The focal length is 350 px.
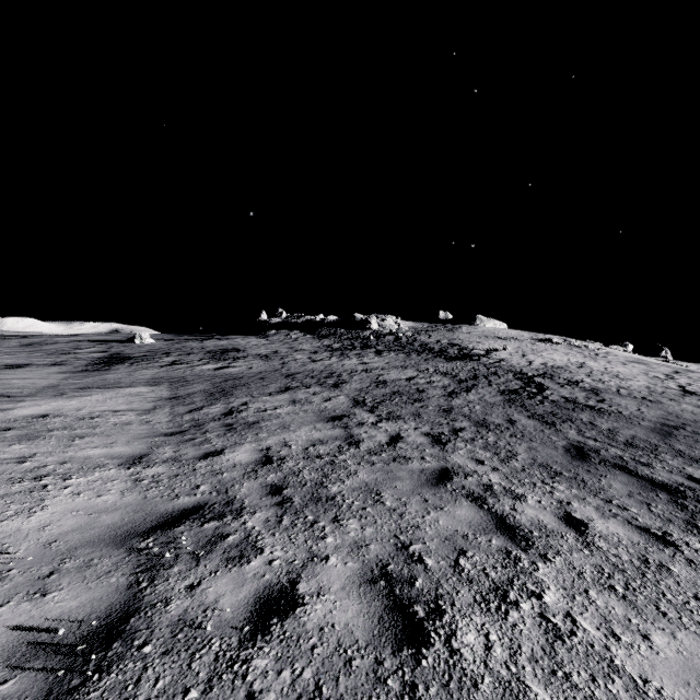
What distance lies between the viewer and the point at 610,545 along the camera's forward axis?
4242mm

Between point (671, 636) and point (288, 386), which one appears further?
point (288, 386)

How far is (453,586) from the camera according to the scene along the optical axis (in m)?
3.13

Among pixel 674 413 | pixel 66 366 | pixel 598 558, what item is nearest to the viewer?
pixel 598 558

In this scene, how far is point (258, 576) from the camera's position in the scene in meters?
3.13

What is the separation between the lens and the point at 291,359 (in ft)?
72.4

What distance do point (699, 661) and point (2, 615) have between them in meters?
5.15

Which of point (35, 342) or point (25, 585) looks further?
point (35, 342)

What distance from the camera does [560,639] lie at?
2.67m

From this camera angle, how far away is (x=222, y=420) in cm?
919

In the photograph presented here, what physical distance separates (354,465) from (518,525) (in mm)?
2777

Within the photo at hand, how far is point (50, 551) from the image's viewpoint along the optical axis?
10.8 ft

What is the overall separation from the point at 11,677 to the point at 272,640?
1522 mm

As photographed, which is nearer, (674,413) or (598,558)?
(598,558)

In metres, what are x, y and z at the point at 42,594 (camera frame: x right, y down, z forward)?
(-2.43, 1.93, 2.76)

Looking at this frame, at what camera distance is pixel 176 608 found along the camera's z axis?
2.71 metres

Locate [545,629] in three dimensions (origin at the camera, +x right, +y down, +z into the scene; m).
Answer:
(1.53, 2.19, 2.75)

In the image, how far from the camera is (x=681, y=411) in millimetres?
11844

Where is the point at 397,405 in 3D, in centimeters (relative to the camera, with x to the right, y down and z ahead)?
(161, 186, 1181)

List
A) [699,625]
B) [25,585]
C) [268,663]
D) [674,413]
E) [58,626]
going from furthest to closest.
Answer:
[674,413], [699,625], [25,585], [58,626], [268,663]

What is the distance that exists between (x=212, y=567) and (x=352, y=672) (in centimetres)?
162

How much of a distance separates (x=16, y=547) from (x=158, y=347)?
2802cm

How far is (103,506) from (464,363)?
66.6 ft
